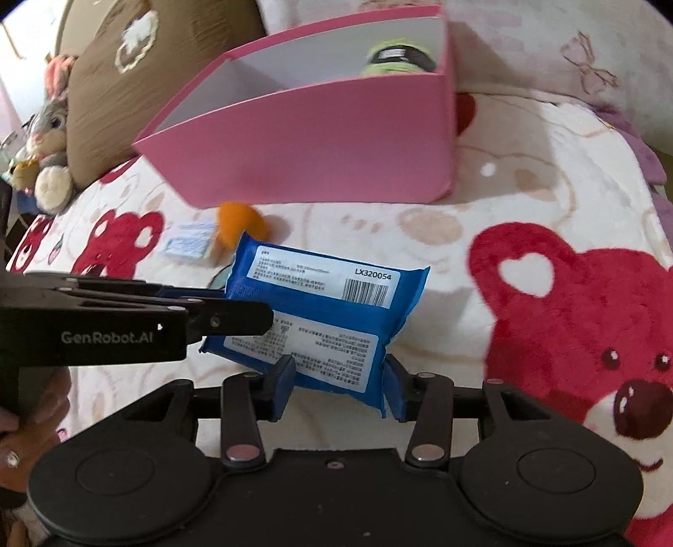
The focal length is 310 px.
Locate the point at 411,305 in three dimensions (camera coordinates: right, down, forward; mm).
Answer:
(36, 7, 143)

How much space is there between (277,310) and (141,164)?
1.624 ft

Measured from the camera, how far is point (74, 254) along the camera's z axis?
0.407 metres

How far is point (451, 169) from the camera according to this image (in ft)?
0.621

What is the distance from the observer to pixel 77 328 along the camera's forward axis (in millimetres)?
72

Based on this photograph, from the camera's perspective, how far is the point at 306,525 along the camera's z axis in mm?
39

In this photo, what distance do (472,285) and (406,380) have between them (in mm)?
104

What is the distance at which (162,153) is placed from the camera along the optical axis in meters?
0.238

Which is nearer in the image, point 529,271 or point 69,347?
point 69,347

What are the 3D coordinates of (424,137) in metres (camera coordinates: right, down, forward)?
(0.054, -0.094, 0.169)

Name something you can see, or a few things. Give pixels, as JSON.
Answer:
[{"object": "plush rabbit", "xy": [48, 139]}]

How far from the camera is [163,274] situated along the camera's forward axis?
0.949 feet

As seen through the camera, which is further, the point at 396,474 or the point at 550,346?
the point at 550,346

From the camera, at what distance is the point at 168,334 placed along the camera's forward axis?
98 millimetres

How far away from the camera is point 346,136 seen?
0.612 ft

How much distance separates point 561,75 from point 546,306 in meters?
0.270

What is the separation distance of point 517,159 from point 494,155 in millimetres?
21

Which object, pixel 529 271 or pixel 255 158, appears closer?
pixel 529 271
